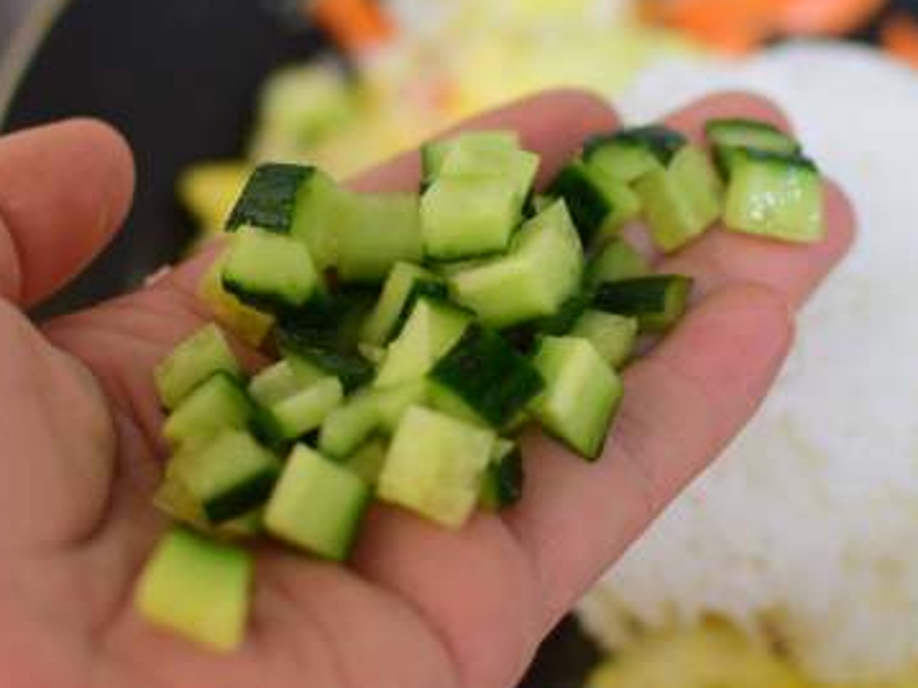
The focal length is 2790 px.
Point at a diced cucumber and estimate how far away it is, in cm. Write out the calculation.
Position in the image: (525, 274)
Opposite edges: (471, 310), (576, 236)
Apparent size = √((576 − 471)² + (310 − 236)²) = 128 px
True size ≈ 1.8 cm
Depth = focal length × true size / apparent size = 2790 × 1.8 / 128 = 39.2 cm
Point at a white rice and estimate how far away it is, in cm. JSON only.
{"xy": [891, 387], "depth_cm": 48.4}
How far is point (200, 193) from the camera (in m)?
0.53
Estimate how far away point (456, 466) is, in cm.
37.4
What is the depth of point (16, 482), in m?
0.37
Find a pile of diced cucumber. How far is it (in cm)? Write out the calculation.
Position in the image: (428, 338)
Opposite edges: (136, 594), (776, 129)
Apparent size = √((776 − 136)² + (594 − 129)²) = 791 px
True size ≈ 11.2 cm
Depth = focal length × true size / apparent size = 2790 × 11.2 / 791 = 39.5 cm
